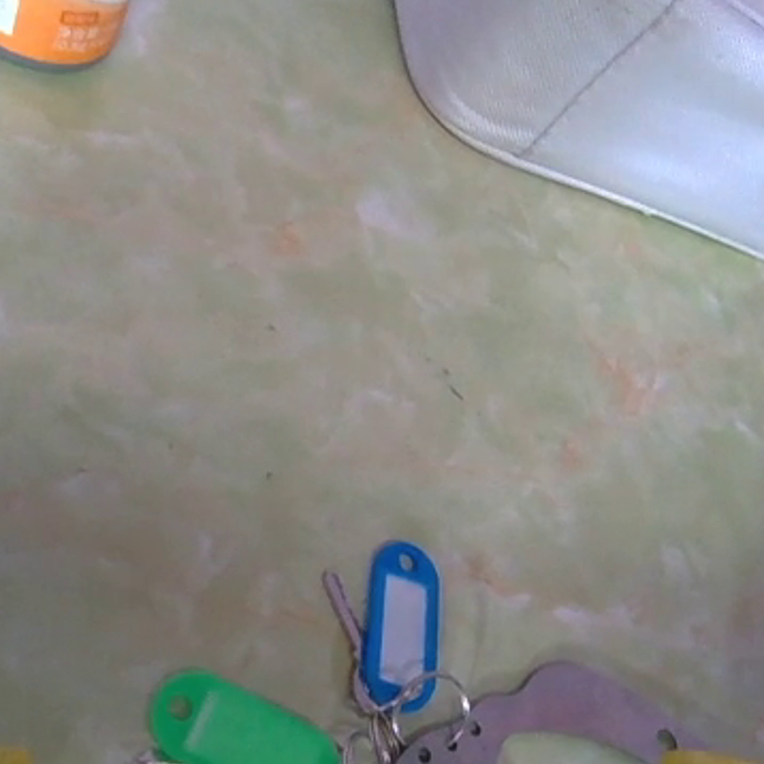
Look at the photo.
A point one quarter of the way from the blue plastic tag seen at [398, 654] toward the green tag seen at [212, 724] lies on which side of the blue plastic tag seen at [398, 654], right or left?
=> left
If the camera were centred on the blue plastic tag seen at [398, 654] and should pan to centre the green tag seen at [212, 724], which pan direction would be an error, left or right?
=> right
